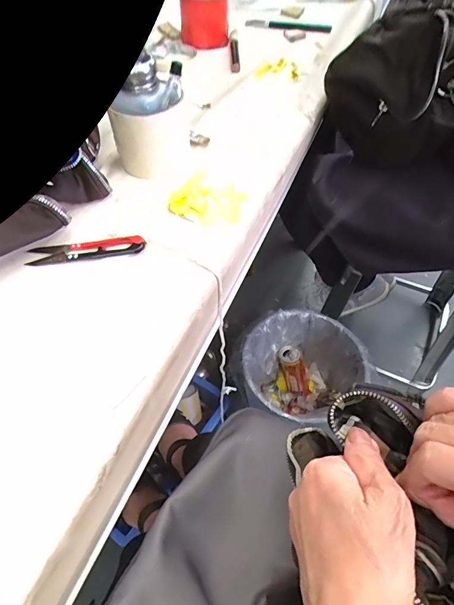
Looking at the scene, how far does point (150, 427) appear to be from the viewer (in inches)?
11.39

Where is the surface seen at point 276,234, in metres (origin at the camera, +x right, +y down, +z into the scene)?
(0.156, -0.215, 1.191)

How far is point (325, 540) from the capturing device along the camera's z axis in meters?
0.182

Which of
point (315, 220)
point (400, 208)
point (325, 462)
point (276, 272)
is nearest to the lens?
point (325, 462)

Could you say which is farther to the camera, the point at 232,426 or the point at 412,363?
the point at 412,363

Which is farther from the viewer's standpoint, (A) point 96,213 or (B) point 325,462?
(A) point 96,213

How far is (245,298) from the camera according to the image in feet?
3.617

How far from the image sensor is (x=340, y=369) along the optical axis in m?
0.891

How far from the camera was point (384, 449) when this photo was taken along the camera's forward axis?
236 mm

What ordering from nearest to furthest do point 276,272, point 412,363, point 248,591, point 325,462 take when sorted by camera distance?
point 325,462 < point 248,591 < point 412,363 < point 276,272

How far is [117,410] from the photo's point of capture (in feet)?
0.826

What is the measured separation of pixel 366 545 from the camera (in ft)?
0.560

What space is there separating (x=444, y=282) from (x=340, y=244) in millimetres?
481

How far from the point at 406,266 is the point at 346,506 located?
584 millimetres

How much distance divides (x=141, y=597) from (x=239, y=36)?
73.3 centimetres

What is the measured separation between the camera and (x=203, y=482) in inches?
13.88

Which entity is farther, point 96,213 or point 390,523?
point 96,213

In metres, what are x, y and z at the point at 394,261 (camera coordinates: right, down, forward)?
(0.299, -0.073, 0.676)

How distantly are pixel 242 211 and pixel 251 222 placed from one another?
0.014 meters

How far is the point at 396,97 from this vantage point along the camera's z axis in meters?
0.431

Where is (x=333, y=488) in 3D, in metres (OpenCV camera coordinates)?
(0.055, 0.096, 0.194)

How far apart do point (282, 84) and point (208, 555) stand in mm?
566
